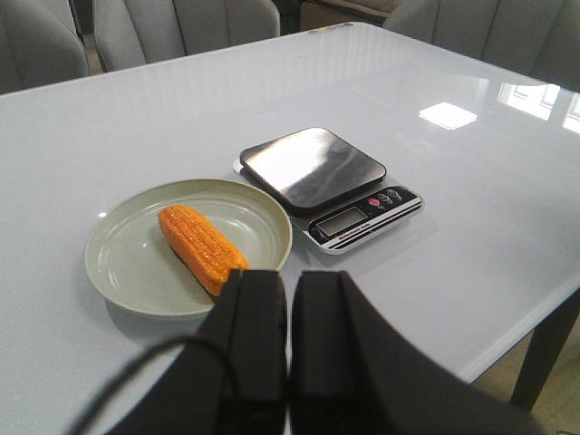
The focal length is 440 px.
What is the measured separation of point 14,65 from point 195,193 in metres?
0.708

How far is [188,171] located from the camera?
0.579m

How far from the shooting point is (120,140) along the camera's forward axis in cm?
64.8

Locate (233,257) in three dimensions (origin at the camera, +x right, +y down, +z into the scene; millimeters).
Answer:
(-50, 53, 387)

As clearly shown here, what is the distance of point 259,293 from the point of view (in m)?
0.100

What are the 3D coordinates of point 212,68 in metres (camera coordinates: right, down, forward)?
(-0.154, -0.253, 0.876)

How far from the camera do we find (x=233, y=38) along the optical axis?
121.0 cm

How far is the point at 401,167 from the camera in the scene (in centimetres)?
59.4

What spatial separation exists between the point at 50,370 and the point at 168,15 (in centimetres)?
100.6

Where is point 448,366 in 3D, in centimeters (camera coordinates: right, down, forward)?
(12.5, 13.5, 35.6)

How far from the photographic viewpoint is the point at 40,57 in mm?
952

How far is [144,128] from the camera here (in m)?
0.676

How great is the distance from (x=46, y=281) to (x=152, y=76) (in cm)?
51.9

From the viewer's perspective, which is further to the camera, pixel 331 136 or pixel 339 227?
pixel 331 136

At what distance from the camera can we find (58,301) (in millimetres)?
404

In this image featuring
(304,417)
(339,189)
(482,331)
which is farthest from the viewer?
(339,189)

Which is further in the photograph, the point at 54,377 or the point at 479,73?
the point at 479,73

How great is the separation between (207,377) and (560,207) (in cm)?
56.0

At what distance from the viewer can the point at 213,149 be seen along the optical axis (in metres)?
0.627

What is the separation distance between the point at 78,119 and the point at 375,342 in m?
0.726

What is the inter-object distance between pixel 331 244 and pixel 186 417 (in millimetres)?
374

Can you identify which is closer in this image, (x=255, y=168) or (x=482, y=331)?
(x=482, y=331)

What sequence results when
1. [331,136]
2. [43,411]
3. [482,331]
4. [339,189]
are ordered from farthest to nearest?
[331,136], [339,189], [482,331], [43,411]
